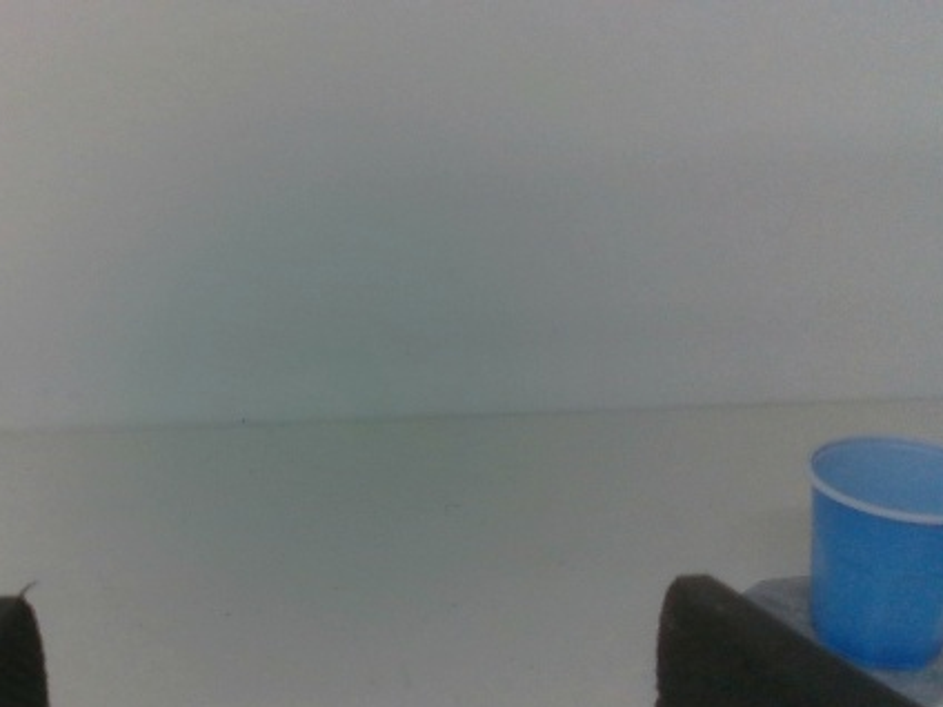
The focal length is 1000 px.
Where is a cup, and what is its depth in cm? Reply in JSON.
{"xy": [899, 548], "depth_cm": 38.6}
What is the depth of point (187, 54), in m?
0.570
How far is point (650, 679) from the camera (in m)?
0.414
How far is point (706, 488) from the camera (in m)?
0.560
